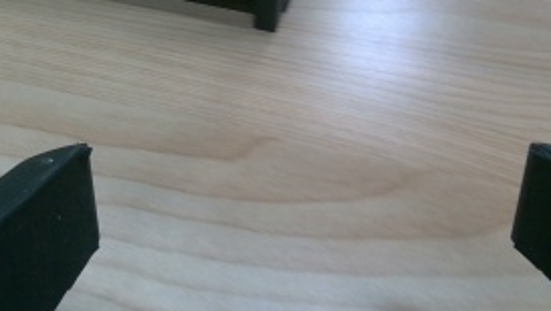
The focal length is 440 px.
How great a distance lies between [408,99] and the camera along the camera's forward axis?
0.167 meters

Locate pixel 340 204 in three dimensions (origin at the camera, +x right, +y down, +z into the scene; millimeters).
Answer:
(20, 15, 137)

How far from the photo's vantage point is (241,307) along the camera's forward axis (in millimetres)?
116

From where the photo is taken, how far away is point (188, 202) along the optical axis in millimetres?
134

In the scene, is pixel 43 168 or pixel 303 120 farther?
pixel 303 120

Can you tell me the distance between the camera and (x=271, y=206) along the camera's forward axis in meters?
0.135

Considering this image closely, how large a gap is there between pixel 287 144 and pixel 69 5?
12.1 cm

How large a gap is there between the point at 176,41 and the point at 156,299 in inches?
4.17

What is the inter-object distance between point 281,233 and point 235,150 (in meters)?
0.033

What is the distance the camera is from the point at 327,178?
0.469ft

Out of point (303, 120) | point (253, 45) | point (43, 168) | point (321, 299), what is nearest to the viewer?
point (43, 168)

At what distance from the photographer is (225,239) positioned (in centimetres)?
12.8

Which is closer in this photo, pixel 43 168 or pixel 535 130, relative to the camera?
pixel 43 168

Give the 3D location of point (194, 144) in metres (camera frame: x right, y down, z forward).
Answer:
(-0.027, -0.004, 0.147)

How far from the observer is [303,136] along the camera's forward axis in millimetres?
153

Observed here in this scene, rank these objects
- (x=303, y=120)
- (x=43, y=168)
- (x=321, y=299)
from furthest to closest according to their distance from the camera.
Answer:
(x=303, y=120)
(x=321, y=299)
(x=43, y=168)

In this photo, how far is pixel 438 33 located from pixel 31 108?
0.557 ft

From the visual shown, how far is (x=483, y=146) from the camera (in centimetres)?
15.6

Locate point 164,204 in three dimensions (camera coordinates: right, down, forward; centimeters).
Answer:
(-3.3, 1.5, 13.3)

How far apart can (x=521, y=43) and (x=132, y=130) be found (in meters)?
0.171

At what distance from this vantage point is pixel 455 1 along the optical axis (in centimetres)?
21.2

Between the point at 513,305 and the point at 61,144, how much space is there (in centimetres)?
14.4

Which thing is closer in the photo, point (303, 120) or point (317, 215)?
point (317, 215)
